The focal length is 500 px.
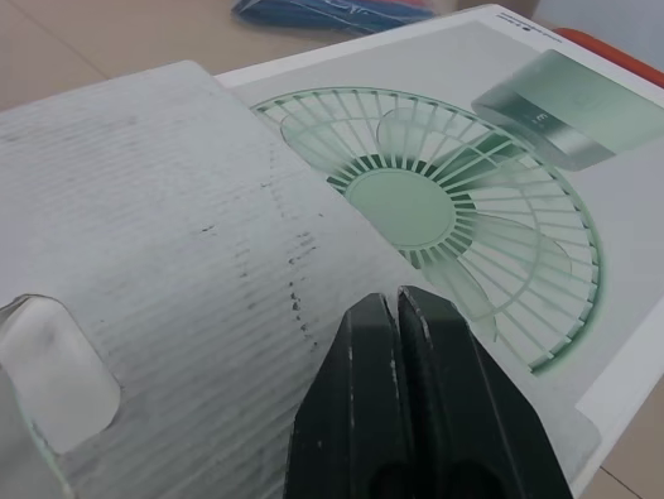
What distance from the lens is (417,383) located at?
0.070 m

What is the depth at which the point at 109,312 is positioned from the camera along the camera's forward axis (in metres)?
0.098

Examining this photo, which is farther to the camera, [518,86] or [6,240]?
[518,86]

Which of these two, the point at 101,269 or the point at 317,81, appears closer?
the point at 101,269

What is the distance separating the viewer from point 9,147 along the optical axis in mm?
122

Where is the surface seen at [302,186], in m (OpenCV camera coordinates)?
(-0.007, -0.016, 0.128)

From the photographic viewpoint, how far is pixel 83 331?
0.095 metres

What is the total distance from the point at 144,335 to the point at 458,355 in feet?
0.196

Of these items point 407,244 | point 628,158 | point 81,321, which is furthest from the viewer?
point 628,158

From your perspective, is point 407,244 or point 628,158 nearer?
point 407,244

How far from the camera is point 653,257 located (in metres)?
0.135

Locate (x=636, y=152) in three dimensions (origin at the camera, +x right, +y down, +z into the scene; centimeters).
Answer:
(10.7, -3.4, 16.8)

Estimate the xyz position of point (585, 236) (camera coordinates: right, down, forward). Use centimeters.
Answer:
(7.1, -0.3, 13.4)

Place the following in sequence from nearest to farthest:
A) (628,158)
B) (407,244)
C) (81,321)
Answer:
(81,321) < (407,244) < (628,158)

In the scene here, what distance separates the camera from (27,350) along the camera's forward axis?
9.3cm

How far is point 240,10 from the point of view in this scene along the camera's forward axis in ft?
1.320

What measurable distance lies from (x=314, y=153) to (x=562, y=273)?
7.7cm

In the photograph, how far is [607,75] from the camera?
21.0cm

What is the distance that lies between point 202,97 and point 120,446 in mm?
97

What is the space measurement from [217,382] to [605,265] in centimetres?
10.5

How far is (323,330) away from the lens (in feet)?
0.331

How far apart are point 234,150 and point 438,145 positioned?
0.211 feet
